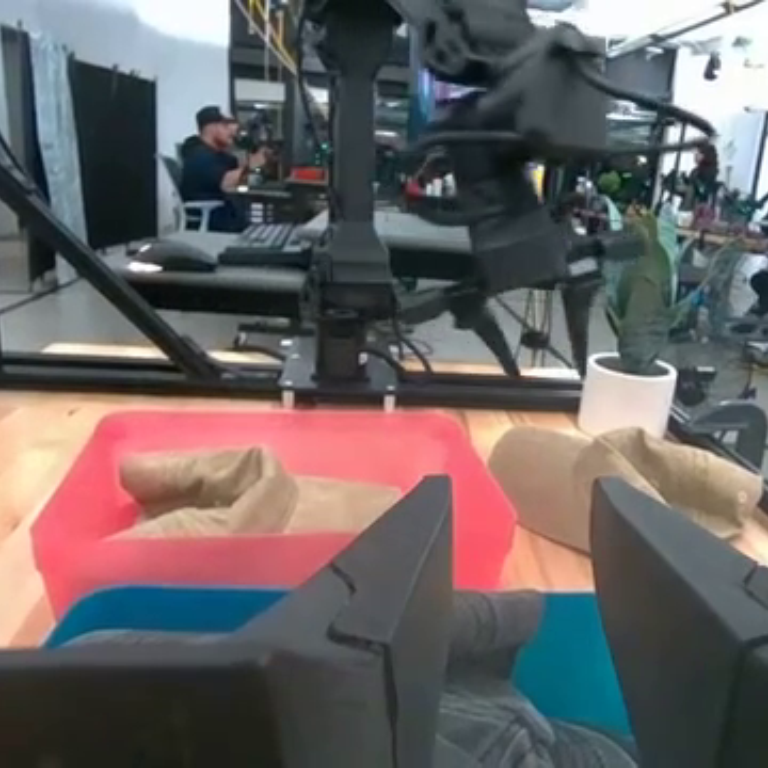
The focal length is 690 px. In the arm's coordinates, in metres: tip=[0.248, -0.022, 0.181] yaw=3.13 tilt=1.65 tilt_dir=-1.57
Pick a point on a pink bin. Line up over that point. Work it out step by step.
Pink bin: pixel (391, 449)
Where the gripper would land: below the picture
Gap right in the picture ≈ -0.054 m
Gap up in the picture ≈ 0.415 m
Picture right, in the arm's axes = (cos(yaw), sin(yaw)) = (cos(3.13), sin(3.13)) = (-1.000, 0.012)
Picture up, in the arm's axes = (-sin(yaw), cos(yaw)) = (-0.012, -1.000)
Move = gap right × picture right + gap up × picture up = -0.054 × (-1.000, 0.012) + 0.415 × (-0.012, -1.000) = (0.049, -0.416) m
New position = tip + move = (0.248, -0.022) + (0.049, -0.416) = (0.297, -0.438) m
Length of the move = √(0.049² + (-0.416)²) = 0.419 m
Lined up before moving (within 0.02 m)? 0.419 ≥ 0.02, so no
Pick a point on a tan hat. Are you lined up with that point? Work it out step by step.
Tan hat: pixel (210, 491)
Where the gripper would land: below the picture
Gap right in the picture ≈ -0.165 m
Gap up in the picture ≈ 0.322 m
Picture right, in the arm's axes = (cos(yaw), sin(yaw)) = (cos(3.13), sin(3.13)) = (-1.000, 0.012)
Picture up, in the arm's axes = (-sin(yaw), cos(yaw)) = (-0.012, -1.000)
Move = gap right × picture right + gap up × picture up = -0.165 × (-1.000, 0.012) + 0.322 × (-0.012, -1.000) = (0.161, -0.324) m
New position = tip + move = (0.248, -0.022) + (0.161, -0.324) = (0.409, -0.346) m
Length of the move = √(0.161² + (-0.324)²) = 0.362 m
Lined up (within 0.02 m)? 0.362 ≥ 0.02, so no
